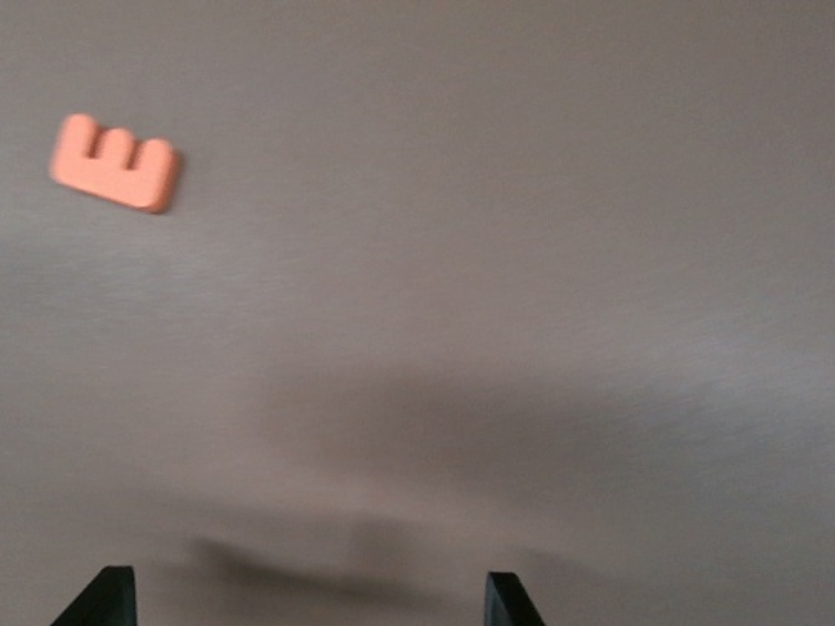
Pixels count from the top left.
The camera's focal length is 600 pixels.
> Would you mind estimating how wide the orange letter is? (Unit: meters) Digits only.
0.020
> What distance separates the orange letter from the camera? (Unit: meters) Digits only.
0.169
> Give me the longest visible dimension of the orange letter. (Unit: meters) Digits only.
0.036
